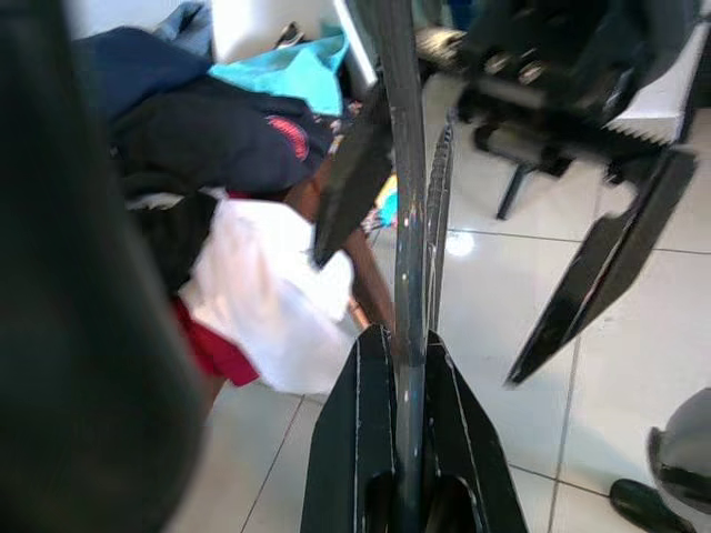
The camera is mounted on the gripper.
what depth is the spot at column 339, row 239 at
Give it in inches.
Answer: Approximately 5.9 in
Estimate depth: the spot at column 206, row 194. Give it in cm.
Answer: Approximately 42.1 cm
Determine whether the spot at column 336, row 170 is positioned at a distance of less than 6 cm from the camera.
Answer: No
